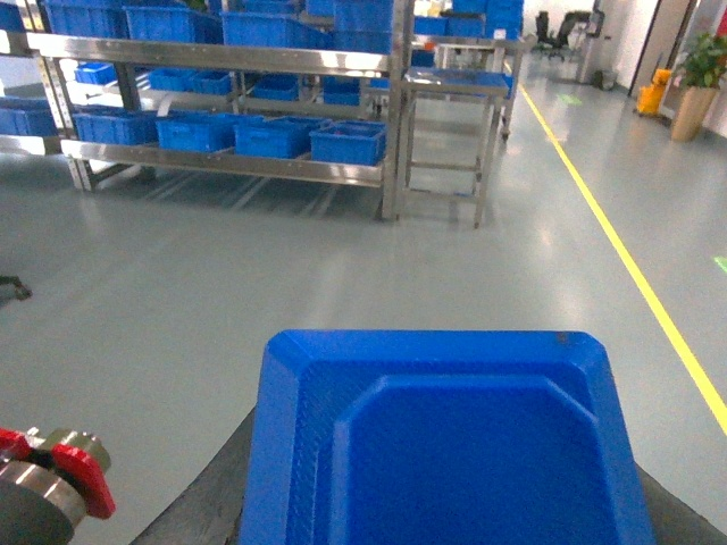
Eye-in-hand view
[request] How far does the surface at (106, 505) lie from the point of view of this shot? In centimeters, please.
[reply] Around 43.8 centimeters.
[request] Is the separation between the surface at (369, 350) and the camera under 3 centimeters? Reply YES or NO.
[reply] NO.
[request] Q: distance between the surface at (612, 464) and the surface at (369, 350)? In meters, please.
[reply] Around 0.035 meters.
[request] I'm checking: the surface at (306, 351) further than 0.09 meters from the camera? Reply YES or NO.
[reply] NO.
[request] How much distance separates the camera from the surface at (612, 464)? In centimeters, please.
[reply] Around 6.0 centimeters.
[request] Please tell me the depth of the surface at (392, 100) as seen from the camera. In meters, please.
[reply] Around 2.309 meters.
